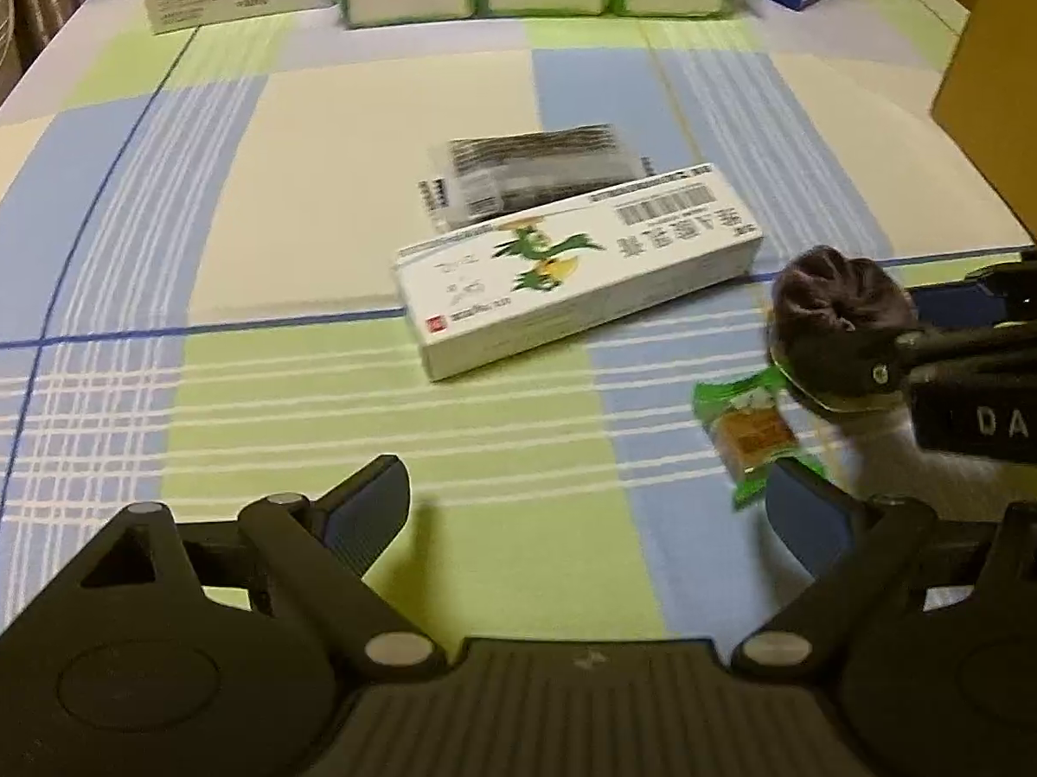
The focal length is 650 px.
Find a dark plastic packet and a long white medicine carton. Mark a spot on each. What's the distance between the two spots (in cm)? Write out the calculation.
Dark plastic packet: at (534, 175), depth ≈ 23.7 cm
Long white medicine carton: at (580, 270), depth ≈ 20.9 cm
Gap in the image plane ≈ 4.2 cm
Depth gap = 23.7 - 20.9 = 2.8 cm
Straight-line distance = sqrt(gap in the image plane^2 + depth gap^2) = sqrt(4.2^2 + 2.8^2) = 5.0 cm
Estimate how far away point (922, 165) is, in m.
0.32
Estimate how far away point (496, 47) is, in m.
0.34
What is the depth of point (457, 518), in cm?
17.8
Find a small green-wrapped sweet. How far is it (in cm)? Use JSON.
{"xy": [744, 429], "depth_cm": 19.4}
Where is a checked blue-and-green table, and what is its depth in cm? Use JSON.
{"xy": [173, 210], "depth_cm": 24.0}
